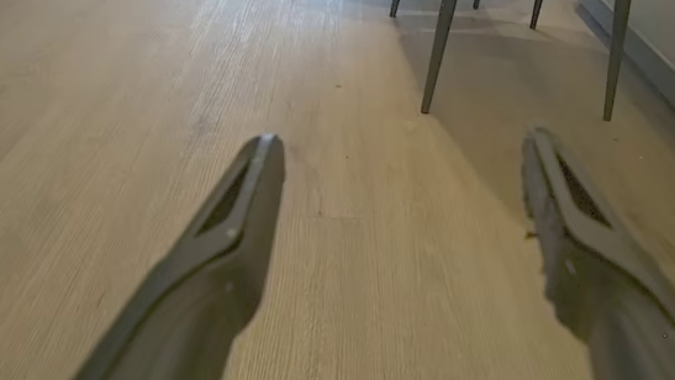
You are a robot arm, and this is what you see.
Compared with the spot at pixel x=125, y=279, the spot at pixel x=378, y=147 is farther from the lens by 0.247m.
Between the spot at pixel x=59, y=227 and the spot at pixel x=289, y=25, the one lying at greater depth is the spot at pixel x=289, y=25.
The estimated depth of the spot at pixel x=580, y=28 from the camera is 1.560m.
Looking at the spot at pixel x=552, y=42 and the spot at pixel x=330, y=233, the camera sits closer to the spot at pixel x=330, y=233.
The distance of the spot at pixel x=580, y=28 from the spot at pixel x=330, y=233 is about 1.080m.
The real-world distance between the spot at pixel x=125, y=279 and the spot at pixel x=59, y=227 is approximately 0.140m.
